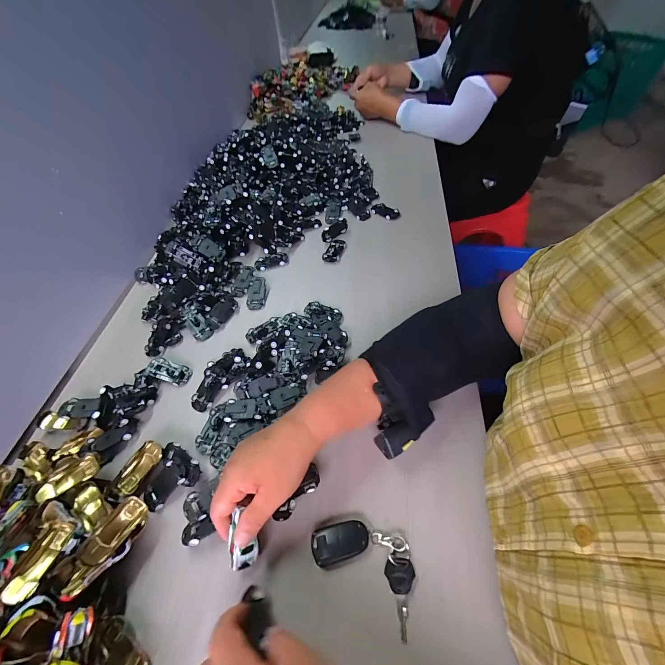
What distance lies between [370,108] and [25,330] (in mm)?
1152

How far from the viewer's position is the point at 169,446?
39.5 cm

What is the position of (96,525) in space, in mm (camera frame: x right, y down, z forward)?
(-250, 204, 332)

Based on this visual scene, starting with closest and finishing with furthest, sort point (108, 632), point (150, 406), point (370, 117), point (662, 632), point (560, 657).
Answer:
point (662, 632)
point (560, 657)
point (108, 632)
point (150, 406)
point (370, 117)

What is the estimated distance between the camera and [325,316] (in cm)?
50.1

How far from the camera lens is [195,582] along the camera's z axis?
31.1 cm

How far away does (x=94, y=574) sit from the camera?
30.4cm

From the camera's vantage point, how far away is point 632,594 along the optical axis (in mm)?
152

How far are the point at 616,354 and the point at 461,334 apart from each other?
0.631ft

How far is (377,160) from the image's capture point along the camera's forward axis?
0.895 meters

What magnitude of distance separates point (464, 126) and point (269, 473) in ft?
3.523

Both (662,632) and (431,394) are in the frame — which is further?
(431,394)

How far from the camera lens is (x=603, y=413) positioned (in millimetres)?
189

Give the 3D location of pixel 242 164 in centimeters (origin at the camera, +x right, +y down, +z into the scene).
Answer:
(-21.6, -40.5, 75.7)

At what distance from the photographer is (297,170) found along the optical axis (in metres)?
0.749

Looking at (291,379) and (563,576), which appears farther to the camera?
(291,379)

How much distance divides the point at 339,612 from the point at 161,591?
0.585ft

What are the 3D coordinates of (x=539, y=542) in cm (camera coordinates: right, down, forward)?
(13.9, 14.1, 21.1)

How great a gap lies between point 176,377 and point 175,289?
17.3 centimetres

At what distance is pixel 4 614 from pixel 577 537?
454mm

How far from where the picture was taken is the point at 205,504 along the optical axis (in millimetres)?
353

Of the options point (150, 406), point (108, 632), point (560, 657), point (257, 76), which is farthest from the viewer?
point (257, 76)

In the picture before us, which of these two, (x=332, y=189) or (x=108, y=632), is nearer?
(x=108, y=632)
